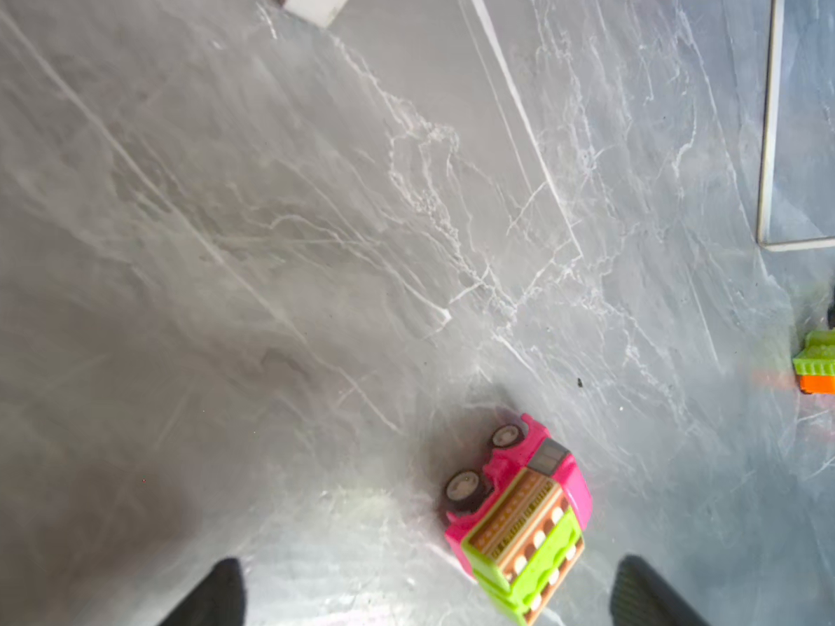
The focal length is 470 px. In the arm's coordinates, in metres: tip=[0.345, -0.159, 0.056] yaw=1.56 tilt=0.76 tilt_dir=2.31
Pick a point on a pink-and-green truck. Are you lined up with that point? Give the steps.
Pink-and-green truck: pixel (515, 524)
Going straight down, the gripper lands at: (339, 518)
Error right in the picture: about 0.038 m
Error up in the picture: about -0.001 m
Picture right, in the arm's axes = (cos(yaw), sin(yaw)) = (cos(1.56), sin(1.56)) = (0.011, 1.000)
Picture up, in the arm's axes = (-sin(yaw), cos(yaw)) = (-1.000, 0.011)
Move = error right * picture right + error up * picture up = 0.038 * (0.011, 1.000) + (-0.001) * (-1.000, 0.011) = (0.001, 0.038) m
Target = tip + move = (0.345, -0.159) + (0.001, 0.038) = (0.346, -0.121) m
Distance to move = sqrt(0.001^2 + 0.038^2) = 0.038 m
Lined up (within 0.02 m)? 0.038 >= 0.02, so no
